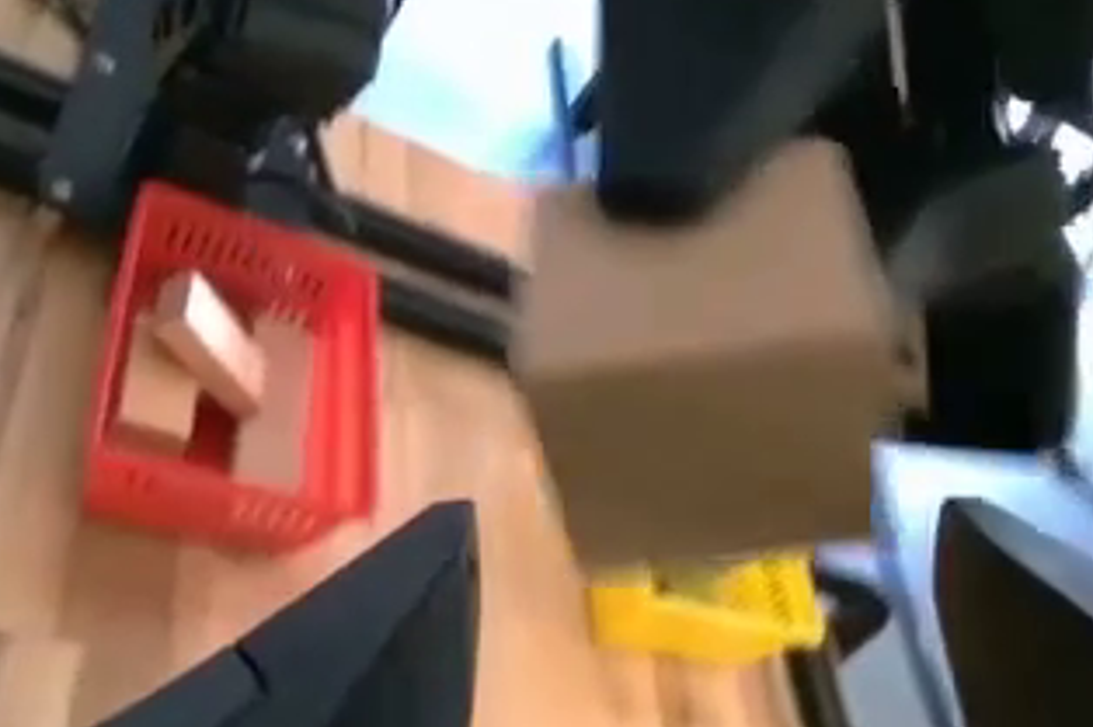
is the tan cube located at x=704, y=332 over 1.8 cm wide Answer: Yep.
please estimate depth for the tan cube located at x=704, y=332
I need it in centimetres. Tell me briefly. Answer: 10.1 cm.
